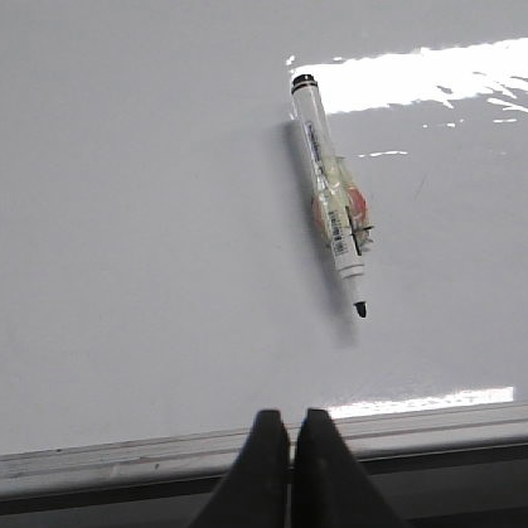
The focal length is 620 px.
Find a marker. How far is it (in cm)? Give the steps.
Pixel: (339, 204)
Edge pixels: (296, 78), (362, 276)
Size in pixels = sqrt((362 - 296)^2 + (276 - 78)^2) = 209 px
Real size ≈ 11.5 cm
Distance = focal length * real size / size in pixels = 620 * 11.5 / 209 = 34.1 cm
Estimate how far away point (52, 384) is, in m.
0.32
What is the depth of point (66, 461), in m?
0.30
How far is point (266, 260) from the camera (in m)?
0.34
